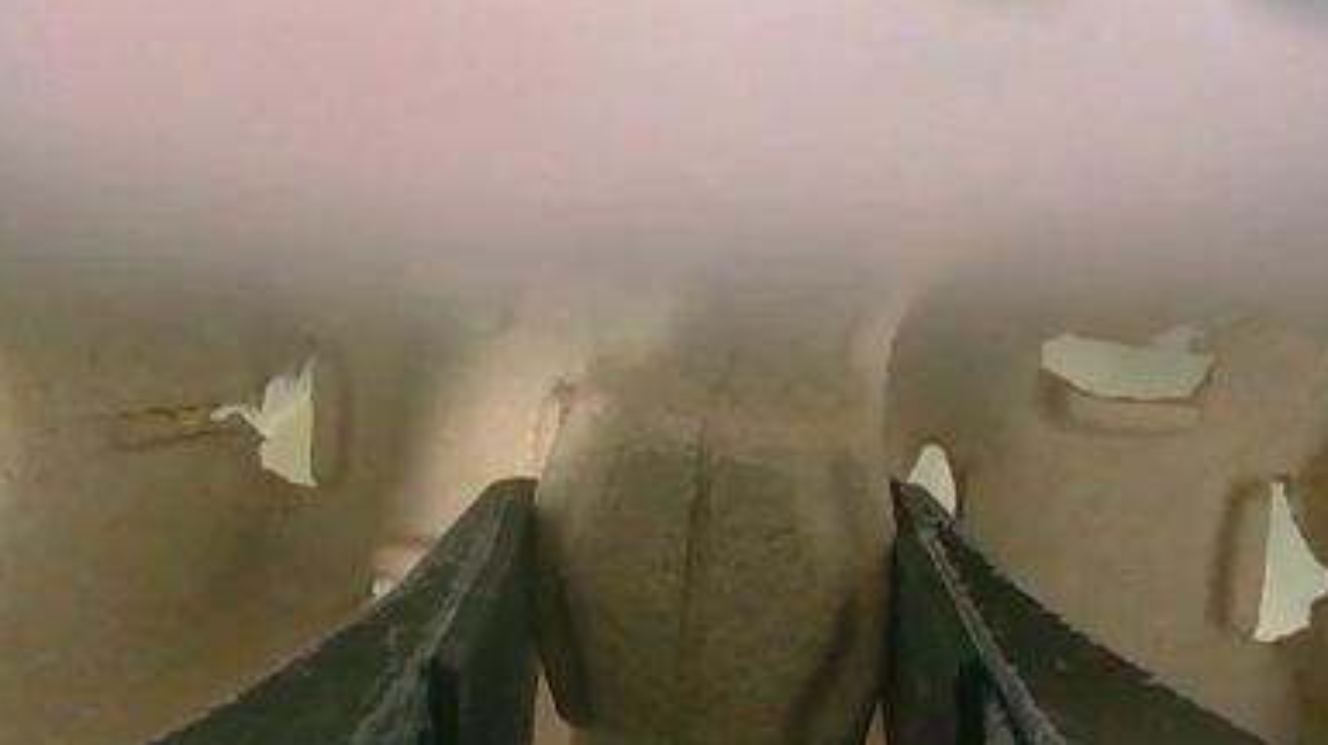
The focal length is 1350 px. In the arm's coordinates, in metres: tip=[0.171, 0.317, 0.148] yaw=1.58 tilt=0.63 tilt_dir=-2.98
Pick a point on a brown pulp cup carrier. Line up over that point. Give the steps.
Brown pulp cup carrier: at (115, 525)
Spot straight below the gripper: (711, 508)
Error right in the image ≈ -0.081 m
Error up in the image ≈ -0.012 m
Image right, in the arm's axes = (cos(yaw), sin(yaw)) = (cos(1.58), sin(1.58)) = (-0.009, 1.000)
Image up, in the arm's axes = (-sin(yaw), cos(yaw)) = (-1.000, -0.009)
Move = error right × image right + error up × image up = -0.081 × (-0.009, 1.000) + (-0.012) × (-1.000, -0.009) = (0.013, -0.081) m
Goal = tip + move = (0.171, 0.317) + (0.013, -0.081) = (0.184, 0.236) m
Distance to move = √(0.013² + (-0.081)²) = 0.082 m
Lined up before moving (within 0.02 m)? 0.082 ≥ 0.02, so no
